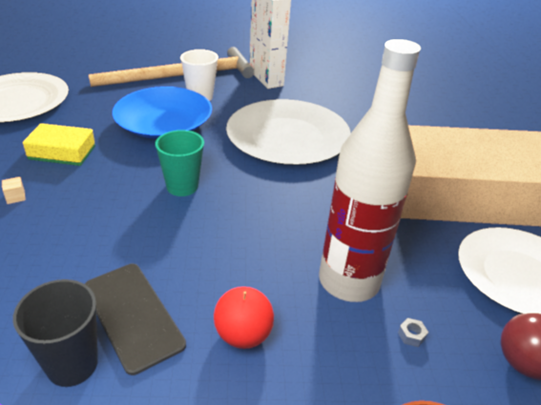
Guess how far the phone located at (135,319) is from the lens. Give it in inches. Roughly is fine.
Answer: approx. 22 inches
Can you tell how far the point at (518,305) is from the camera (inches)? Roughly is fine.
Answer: approx. 24 inches
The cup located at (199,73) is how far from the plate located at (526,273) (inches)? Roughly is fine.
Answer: approx. 24 inches
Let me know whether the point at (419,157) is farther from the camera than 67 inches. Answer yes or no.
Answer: no
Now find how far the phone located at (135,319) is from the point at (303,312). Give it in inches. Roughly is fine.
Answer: approx. 8 inches
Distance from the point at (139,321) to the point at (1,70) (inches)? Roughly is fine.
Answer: approx. 31 inches
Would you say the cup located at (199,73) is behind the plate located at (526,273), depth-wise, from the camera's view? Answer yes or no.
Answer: yes
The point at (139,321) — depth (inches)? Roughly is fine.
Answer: approx. 22 inches
